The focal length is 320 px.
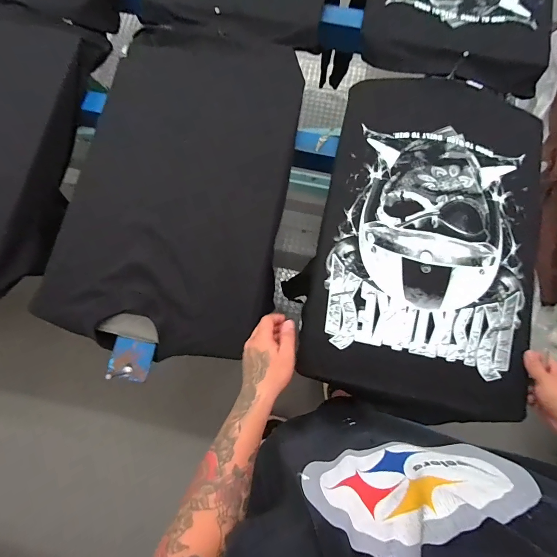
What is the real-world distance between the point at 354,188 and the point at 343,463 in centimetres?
48.3

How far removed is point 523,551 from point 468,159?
0.66m

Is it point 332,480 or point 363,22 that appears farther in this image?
point 363,22

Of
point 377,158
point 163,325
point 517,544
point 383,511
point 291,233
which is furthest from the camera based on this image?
point 291,233

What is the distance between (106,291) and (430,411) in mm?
619

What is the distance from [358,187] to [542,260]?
1.28m

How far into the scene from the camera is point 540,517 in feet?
0.74

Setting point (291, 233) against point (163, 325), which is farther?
point (291, 233)

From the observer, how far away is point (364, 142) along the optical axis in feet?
2.16

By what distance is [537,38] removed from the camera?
71.4cm

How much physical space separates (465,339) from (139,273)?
2.013 feet

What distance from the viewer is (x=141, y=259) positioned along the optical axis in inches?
23.42

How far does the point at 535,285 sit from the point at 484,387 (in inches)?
46.50

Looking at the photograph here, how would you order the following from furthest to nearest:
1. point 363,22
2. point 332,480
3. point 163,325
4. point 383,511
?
point 363,22 → point 163,325 → point 332,480 → point 383,511

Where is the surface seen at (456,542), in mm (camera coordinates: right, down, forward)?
(118, 174, 212)

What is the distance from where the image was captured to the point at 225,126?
2.233 ft

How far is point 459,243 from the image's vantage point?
61.9cm

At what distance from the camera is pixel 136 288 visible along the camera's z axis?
59.3 cm

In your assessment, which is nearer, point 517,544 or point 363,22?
point 517,544

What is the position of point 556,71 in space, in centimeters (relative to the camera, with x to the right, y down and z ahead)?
(130.6, -97.3, 151.1)

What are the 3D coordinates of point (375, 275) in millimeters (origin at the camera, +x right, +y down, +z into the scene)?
(184, -6, 606)

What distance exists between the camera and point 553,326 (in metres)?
1.37

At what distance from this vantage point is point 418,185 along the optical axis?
2.103 ft
